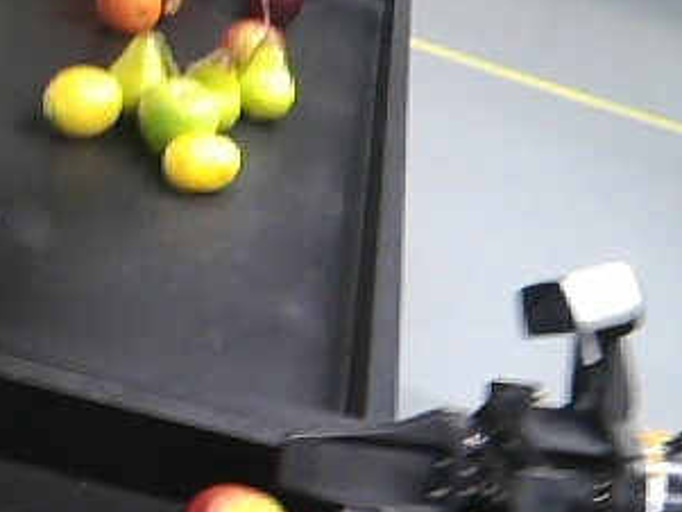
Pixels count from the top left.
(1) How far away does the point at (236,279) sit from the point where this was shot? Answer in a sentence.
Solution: The range from the camera to the point at (236,279) is 100.0 centimeters.
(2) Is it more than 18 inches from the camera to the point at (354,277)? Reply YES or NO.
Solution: YES.
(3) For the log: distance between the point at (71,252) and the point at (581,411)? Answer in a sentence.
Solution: The point at (71,252) and the point at (581,411) are 59.5 centimeters apart.
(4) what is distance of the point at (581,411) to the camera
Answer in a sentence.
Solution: The point at (581,411) appears at a camera distance of 47.2 centimeters.
